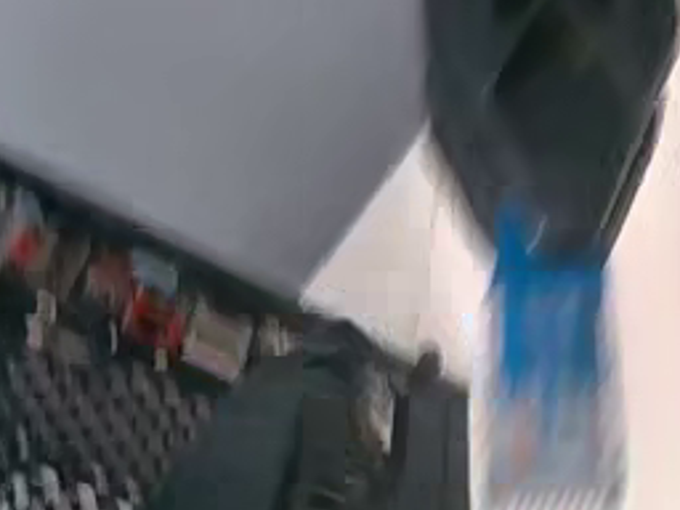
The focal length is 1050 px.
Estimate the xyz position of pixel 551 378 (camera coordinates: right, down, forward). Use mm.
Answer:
(18, 10, 86)

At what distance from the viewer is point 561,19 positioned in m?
0.11

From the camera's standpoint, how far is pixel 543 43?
0.347 feet

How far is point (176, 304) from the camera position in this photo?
0.37 meters

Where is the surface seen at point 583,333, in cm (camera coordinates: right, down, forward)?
(2.1, 0.7, 9.0)

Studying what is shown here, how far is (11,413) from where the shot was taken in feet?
0.99

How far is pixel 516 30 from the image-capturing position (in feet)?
0.35

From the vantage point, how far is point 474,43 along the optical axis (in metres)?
0.11

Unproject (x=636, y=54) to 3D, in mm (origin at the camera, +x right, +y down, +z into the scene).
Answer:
(29, -20, 102)

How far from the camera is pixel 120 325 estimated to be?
34.9cm

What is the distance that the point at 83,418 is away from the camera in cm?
31.2

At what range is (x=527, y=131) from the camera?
103 mm
